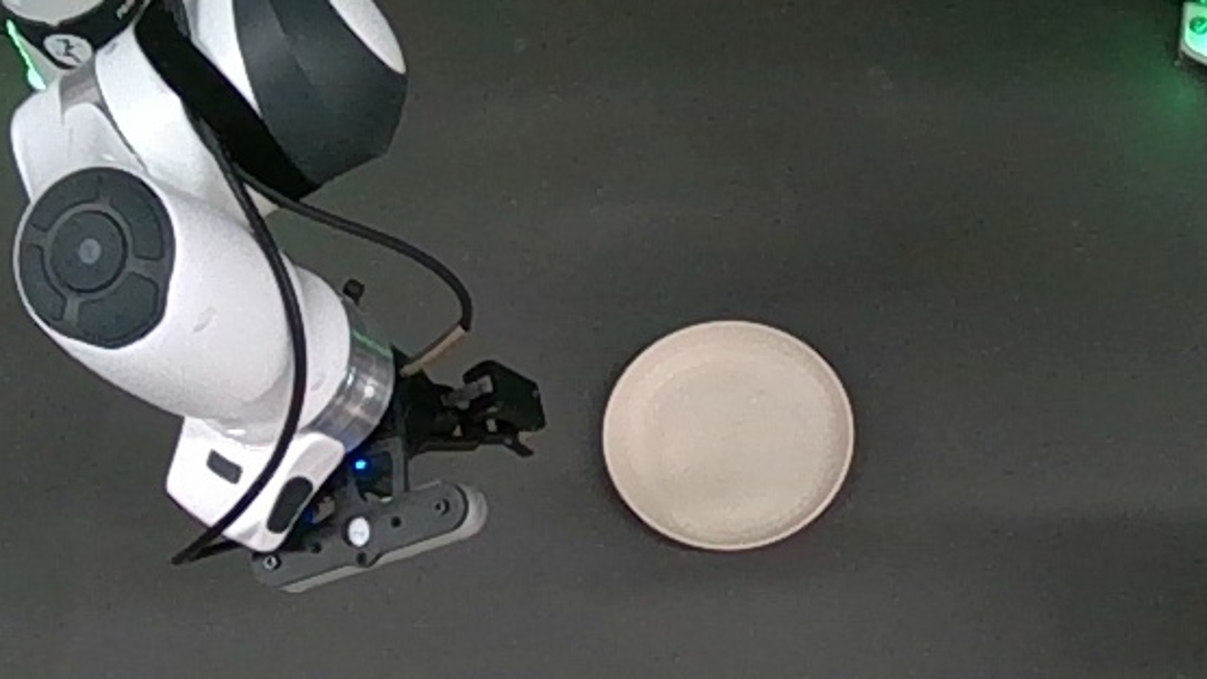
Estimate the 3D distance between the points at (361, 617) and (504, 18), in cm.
56.9
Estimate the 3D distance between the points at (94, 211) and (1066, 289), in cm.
84.2
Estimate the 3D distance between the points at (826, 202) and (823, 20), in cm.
18.8
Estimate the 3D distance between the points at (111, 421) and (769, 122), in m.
0.614
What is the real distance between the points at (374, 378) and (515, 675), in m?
0.439
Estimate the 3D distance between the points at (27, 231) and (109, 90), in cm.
8.1
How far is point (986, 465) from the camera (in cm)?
112.2
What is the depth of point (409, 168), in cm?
124.1
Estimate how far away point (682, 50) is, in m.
1.261
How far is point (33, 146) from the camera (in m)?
0.580
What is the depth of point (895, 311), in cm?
117.3
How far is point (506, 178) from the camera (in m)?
1.232
